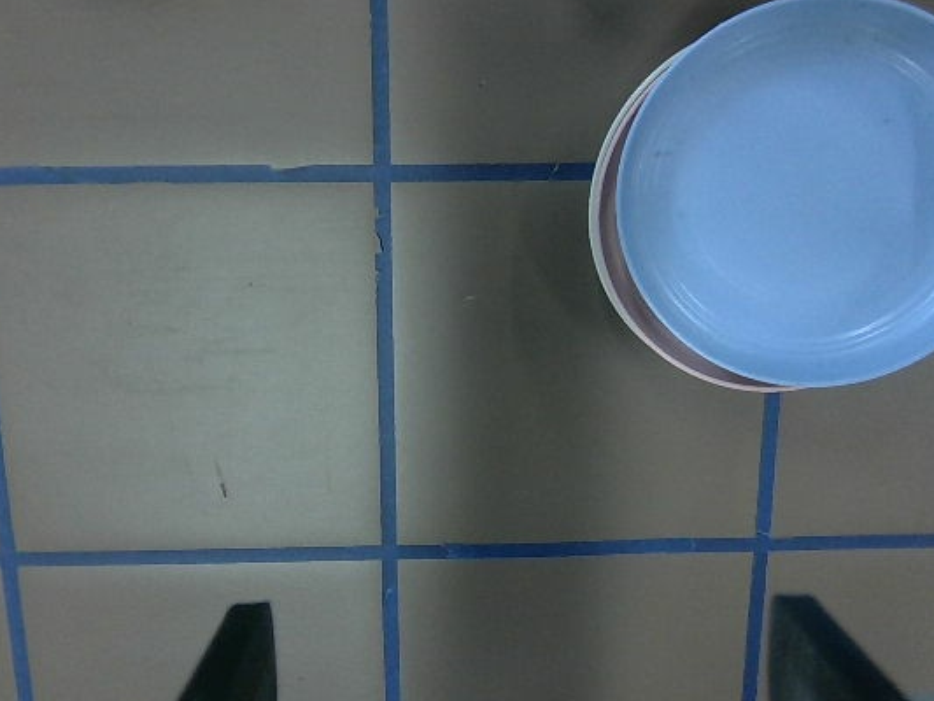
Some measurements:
<question>Should the TCP slide left or right to align with the blue plate at (812,190)? Use a full sentence.</question>
<answer>With the gripper as reference, the blue plate at (812,190) sits to the right.</answer>
<question>How far should the end effector advance along its axis to be level with the blue plate at (812,190)? I need it in inches. Use a full sentence.</question>
<answer>The blue plate at (812,190) lies ahead of the gripper tips, along the gripper axis, by 11.5 inches.</answer>
<question>Along the gripper frame's vertical axis, how far is the blue plate at (812,190) from where the gripper points? I need it in inches. Use a full sentence.</question>
<answer>The up/down move of the end effector in its own frame that lines it up with the blue plate at (812,190) is 3.9 inches up.</answer>
